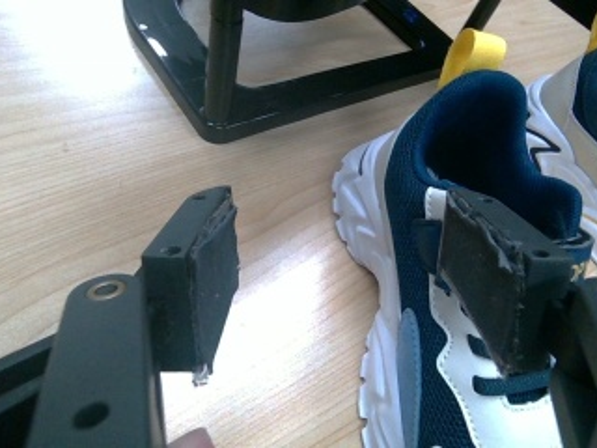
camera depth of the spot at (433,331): 15.3cm
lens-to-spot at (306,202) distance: 24.5cm
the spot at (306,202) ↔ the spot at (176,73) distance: 12.0cm
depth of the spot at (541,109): 30.0cm
